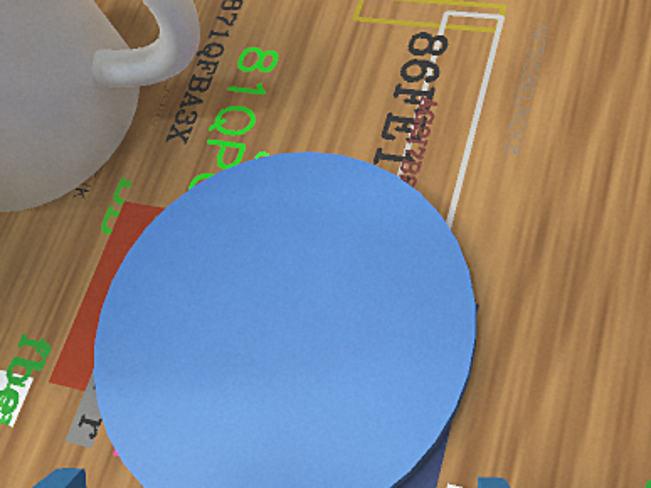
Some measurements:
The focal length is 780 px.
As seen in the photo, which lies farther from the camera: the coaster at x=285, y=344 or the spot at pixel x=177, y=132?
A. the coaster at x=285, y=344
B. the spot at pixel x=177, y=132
B. the spot at pixel x=177, y=132

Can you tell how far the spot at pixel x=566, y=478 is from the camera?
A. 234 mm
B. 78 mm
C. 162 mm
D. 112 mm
C. 162 mm

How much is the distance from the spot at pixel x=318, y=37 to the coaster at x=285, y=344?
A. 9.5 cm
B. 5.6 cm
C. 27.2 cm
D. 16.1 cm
A. 9.5 cm

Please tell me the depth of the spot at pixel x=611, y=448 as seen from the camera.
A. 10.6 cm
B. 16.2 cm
B. 16.2 cm

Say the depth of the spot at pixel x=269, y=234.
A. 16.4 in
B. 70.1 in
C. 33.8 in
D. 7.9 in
D. 7.9 in

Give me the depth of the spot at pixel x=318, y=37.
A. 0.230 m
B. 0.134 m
A. 0.230 m

